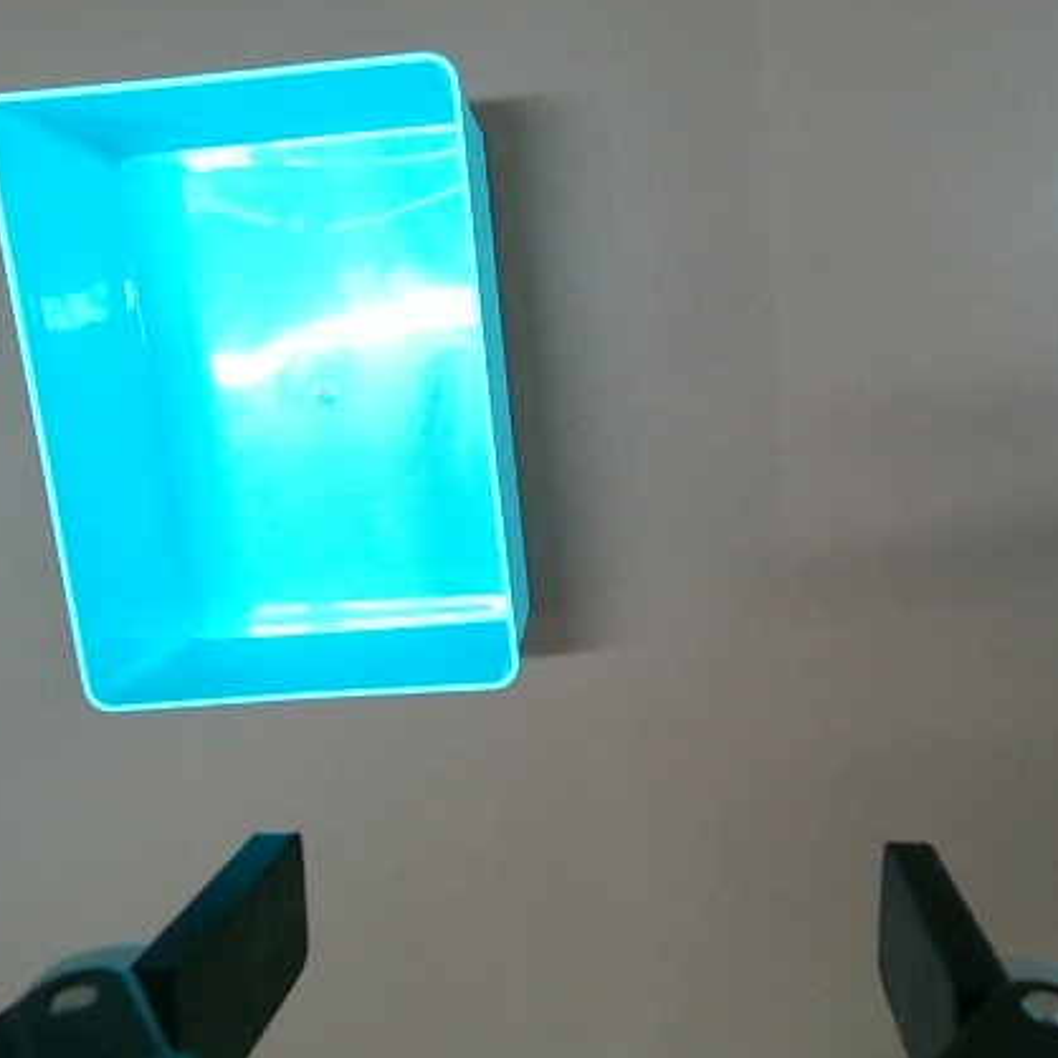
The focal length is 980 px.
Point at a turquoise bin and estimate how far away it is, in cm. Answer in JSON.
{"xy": [251, 261], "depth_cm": 58.4}
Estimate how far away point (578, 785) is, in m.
0.636
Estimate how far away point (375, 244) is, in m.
0.580
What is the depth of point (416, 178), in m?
0.574
